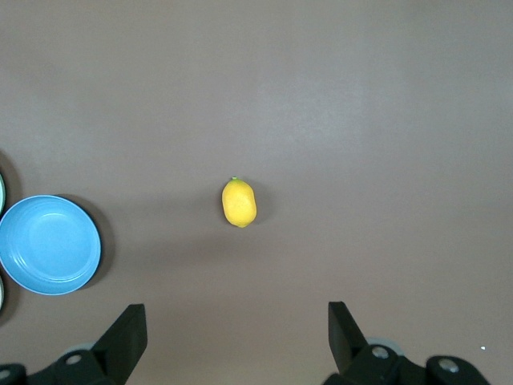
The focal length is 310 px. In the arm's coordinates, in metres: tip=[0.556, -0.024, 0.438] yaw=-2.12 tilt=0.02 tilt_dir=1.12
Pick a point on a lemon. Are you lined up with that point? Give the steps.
Lemon: at (239, 203)
Going straight down, the gripper lands at: (255, 197)
Gap right in the picture ~ -0.028 m
Gap up in the picture ~ -0.002 m
Picture right, in the arm's axes = (cos(yaw), sin(yaw)) = (cos(-2.12), sin(-2.12)) = (-0.522, -0.853)
Picture up, in the arm's axes = (-sin(yaw), cos(yaw)) = (0.853, -0.522)
Move = gap right * picture right + gap up * picture up = -0.028 * (-0.522, -0.853) + (-0.002) * (0.853, -0.522) = (0.013, 0.025) m
New position = tip + move = (0.556, -0.024) + (0.013, 0.025) = (0.569, 0.001) m
Distance to move = sqrt(0.013**2 + 0.025**2) = 0.028 m
Lined up (within 0.02 m)? 0.028 >= 0.02, so no
